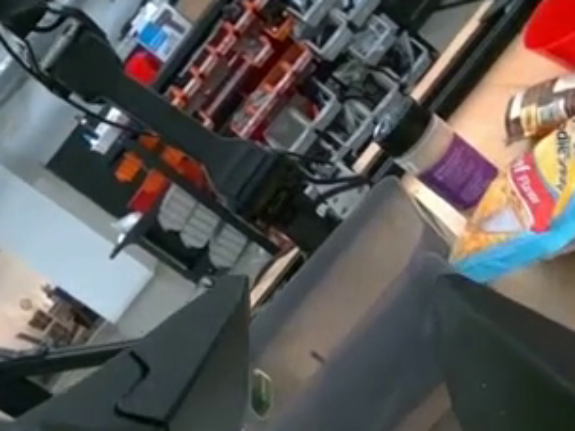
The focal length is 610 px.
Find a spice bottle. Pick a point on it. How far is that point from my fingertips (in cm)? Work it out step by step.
Where the fingertips would meet: at (341, 298), depth ≈ 10.9 cm
Spice bottle: at (419, 140), depth ≈ 45.3 cm
Ahead = object depth - fingertip depth = 45.3 - 10.9 = 34.4 cm
Right of the fingertips ≈ 9.2 cm
Down from the fingertips ≈ -5.9 cm
Total distance = sqrt(ahead^2 + right^2 + down^2) = sqrt(34.4^2 + 9.2^2 + (-5.9)^2) = 36.1 cm
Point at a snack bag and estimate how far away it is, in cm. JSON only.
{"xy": [574, 187], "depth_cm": 30.8}
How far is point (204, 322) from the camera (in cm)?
8.2
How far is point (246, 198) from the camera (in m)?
0.67
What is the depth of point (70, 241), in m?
4.80
